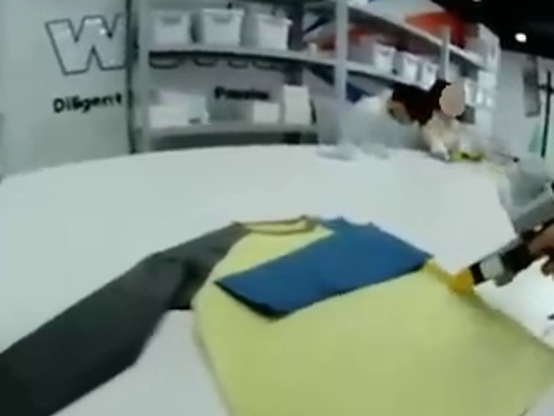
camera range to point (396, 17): 364cm
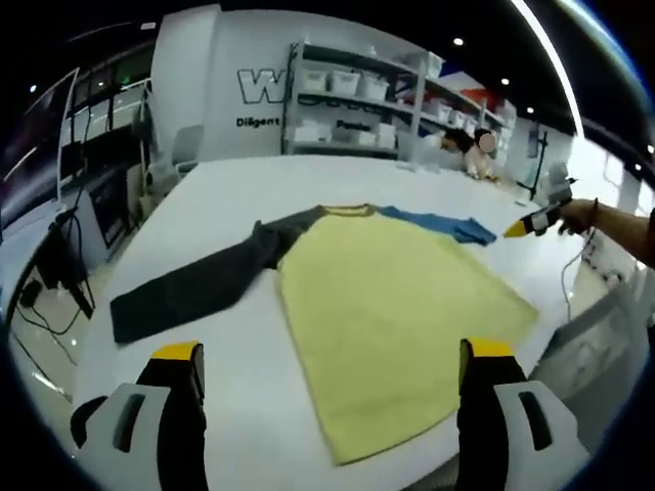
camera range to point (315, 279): 28cm
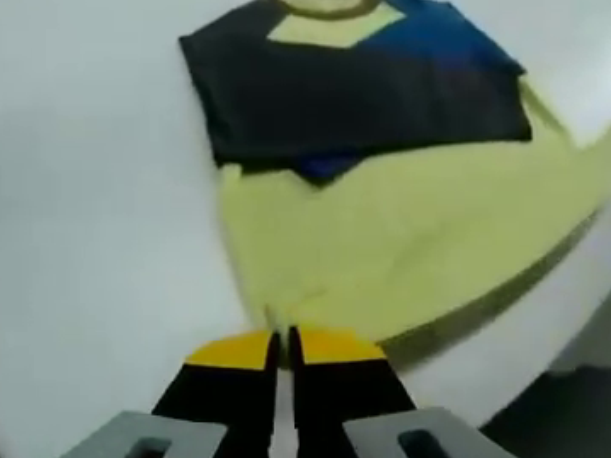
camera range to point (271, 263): 22cm
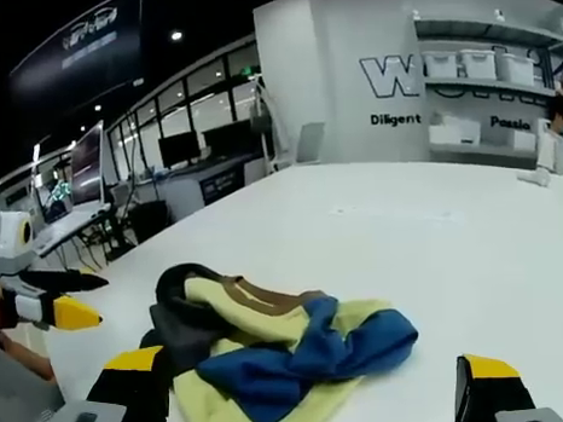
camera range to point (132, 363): 8cm
